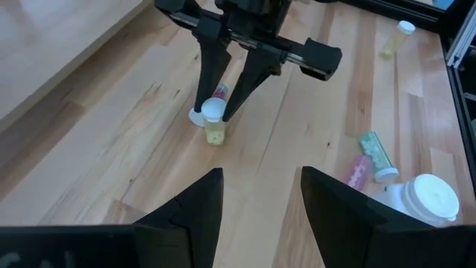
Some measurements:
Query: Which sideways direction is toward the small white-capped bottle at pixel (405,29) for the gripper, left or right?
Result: right
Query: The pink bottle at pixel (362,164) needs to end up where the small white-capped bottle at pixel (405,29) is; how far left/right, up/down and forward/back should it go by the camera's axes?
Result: right: 12.1 cm, then up: 21.1 cm, then forward: 9.5 cm
